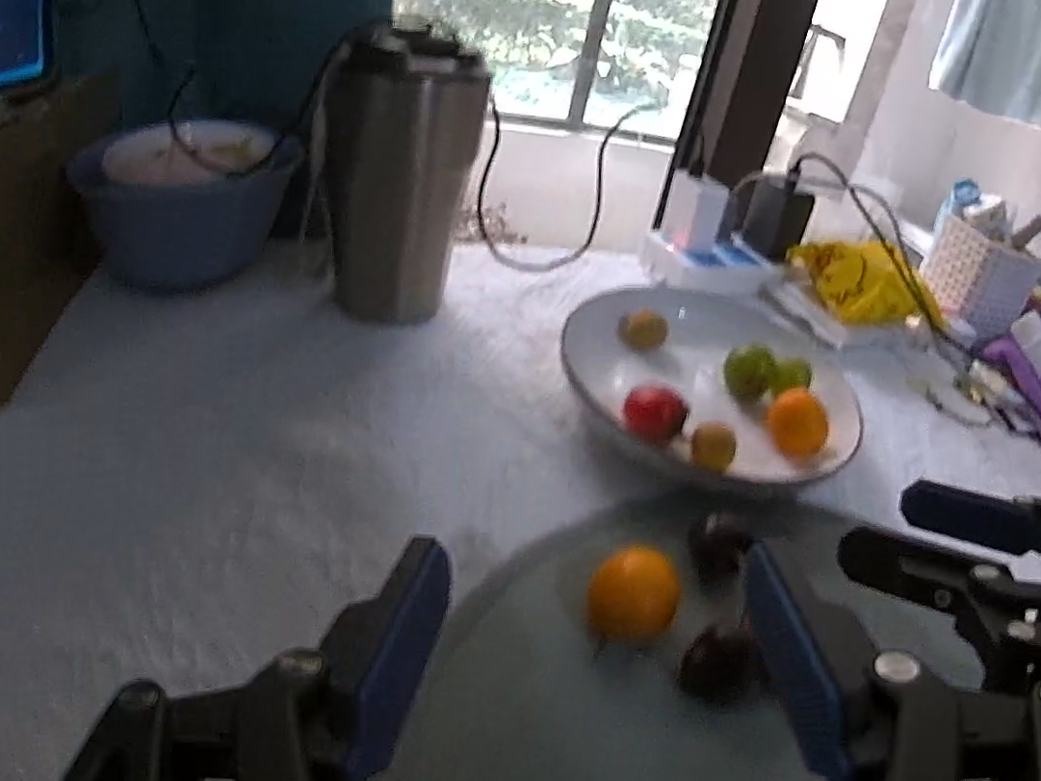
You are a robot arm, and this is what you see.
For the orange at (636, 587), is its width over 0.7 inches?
yes
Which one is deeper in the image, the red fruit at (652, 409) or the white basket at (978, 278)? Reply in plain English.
The white basket is farther.
